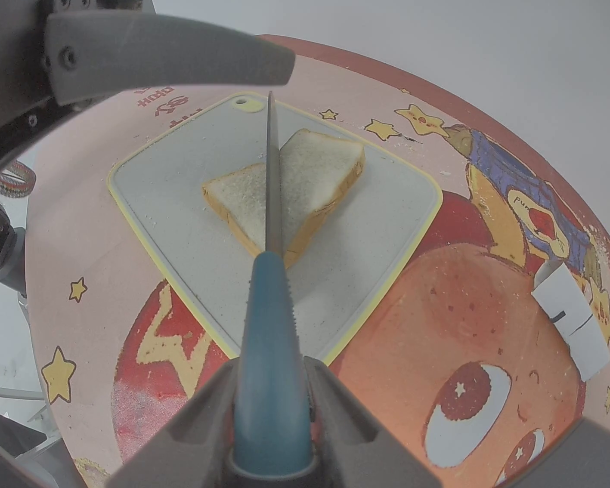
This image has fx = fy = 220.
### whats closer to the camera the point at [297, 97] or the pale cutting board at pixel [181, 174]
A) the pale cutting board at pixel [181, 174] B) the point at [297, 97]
A

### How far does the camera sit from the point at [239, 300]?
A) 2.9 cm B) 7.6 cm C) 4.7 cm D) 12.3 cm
D

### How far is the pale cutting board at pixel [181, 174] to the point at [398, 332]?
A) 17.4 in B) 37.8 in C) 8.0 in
C

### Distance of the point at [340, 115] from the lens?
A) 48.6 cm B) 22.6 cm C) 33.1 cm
B

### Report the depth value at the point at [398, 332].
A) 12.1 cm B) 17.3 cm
A

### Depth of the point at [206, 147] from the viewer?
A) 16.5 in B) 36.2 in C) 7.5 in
C

